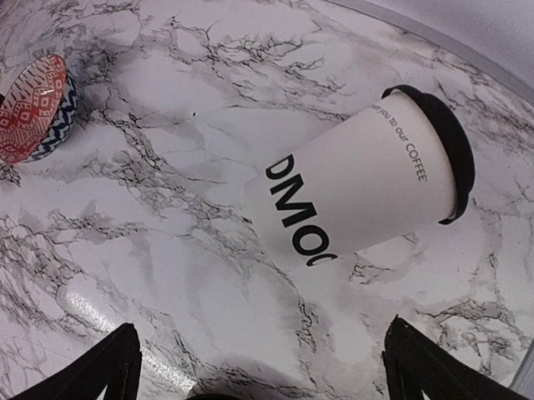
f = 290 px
(1) How far should the jaws open to grab the cup at (x=388, y=174) in centimeters? Number only.
Solution: 6.7
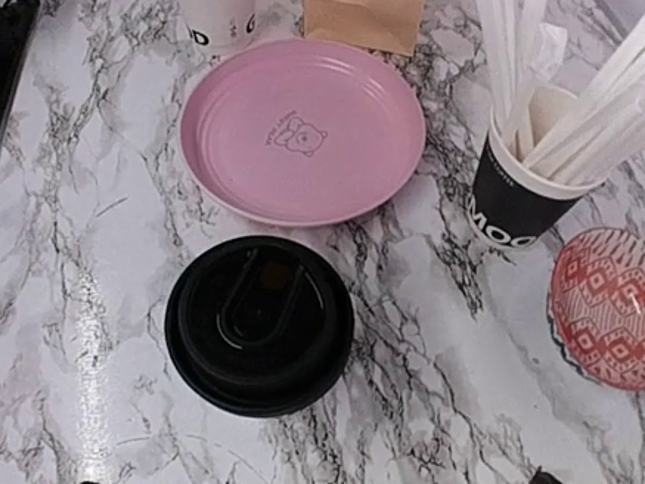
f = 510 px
(2) How far should the jaws open to grab the lid at (x=259, y=312) in centimeters? Number only.
Solution: 8.6
